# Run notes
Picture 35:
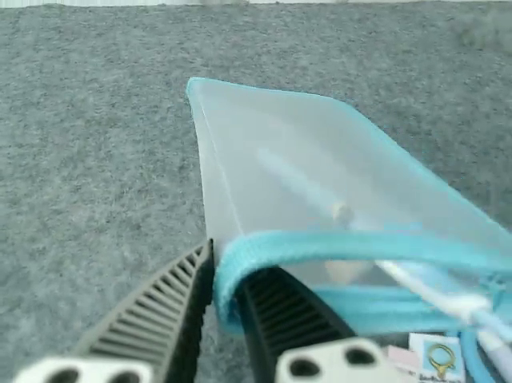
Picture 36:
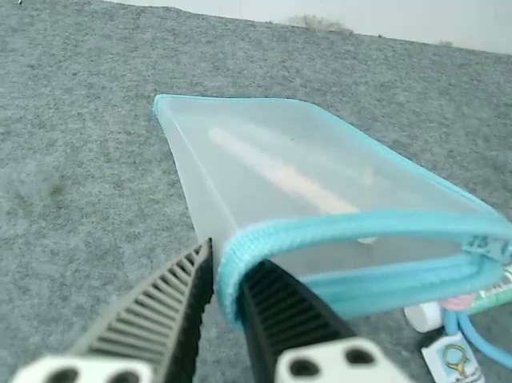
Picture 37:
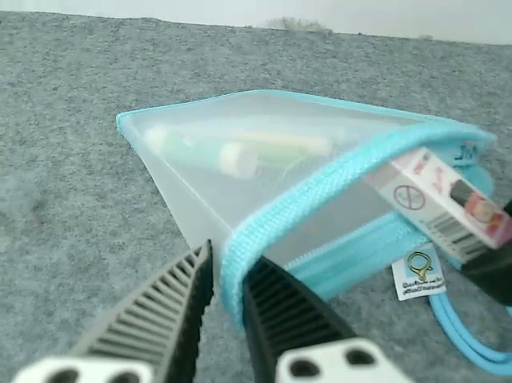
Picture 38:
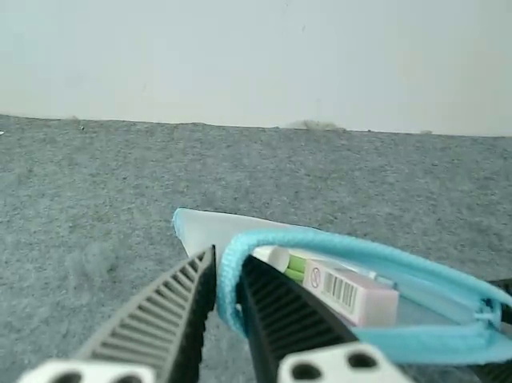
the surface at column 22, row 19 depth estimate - 44.8cm
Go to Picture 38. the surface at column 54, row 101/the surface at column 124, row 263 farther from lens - the surface at column 54, row 101
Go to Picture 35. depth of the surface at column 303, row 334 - 8.5cm
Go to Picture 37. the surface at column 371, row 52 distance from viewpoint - 38.2cm
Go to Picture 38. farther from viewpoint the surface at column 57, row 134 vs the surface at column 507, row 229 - the surface at column 57, row 134
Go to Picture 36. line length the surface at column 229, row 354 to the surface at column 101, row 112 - 21.3cm
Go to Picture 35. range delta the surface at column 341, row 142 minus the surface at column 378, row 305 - 12.4cm
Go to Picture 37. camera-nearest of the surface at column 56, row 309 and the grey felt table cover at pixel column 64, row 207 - the surface at column 56, row 309
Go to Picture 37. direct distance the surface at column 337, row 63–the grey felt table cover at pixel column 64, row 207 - 28.1cm
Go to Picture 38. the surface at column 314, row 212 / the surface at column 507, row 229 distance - 18.6cm
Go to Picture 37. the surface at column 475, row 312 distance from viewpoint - 21.1cm
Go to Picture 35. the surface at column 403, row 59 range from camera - 36.1cm
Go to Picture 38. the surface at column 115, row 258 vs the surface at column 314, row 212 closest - the surface at column 115, row 258
